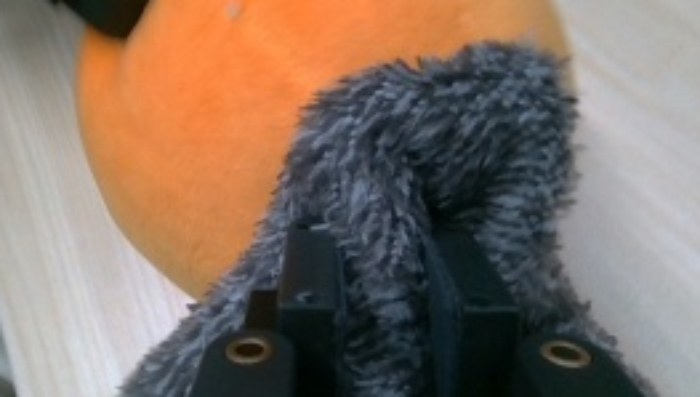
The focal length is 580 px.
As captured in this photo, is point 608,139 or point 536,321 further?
point 608,139

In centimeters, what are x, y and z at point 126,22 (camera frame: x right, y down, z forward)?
(-5.4, -4.2, 13.7)

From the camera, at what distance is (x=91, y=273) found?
0.193m

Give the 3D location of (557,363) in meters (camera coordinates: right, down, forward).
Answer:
(0.024, 0.019, 0.067)

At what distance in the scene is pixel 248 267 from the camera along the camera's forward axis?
9.6 cm

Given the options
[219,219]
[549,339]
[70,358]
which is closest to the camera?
[549,339]

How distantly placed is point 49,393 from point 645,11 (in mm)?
243

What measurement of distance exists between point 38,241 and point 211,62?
0.118 meters

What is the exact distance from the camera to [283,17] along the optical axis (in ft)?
0.425

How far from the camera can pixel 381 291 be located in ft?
0.281

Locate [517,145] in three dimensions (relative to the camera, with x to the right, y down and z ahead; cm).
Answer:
(2.7, -0.9, 9.8)

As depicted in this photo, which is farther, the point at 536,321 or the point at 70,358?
the point at 70,358

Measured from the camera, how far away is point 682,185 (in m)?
0.181

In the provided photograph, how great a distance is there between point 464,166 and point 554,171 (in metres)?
0.017

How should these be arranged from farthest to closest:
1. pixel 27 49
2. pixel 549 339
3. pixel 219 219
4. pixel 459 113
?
pixel 27 49 > pixel 219 219 > pixel 459 113 > pixel 549 339

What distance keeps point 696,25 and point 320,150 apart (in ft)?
0.595

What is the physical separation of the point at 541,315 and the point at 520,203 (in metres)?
0.018

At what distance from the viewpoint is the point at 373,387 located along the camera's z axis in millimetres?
81

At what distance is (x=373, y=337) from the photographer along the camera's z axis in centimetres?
8.3

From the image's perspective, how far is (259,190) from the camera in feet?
0.385

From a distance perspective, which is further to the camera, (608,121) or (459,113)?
(608,121)

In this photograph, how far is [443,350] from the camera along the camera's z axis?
0.254ft
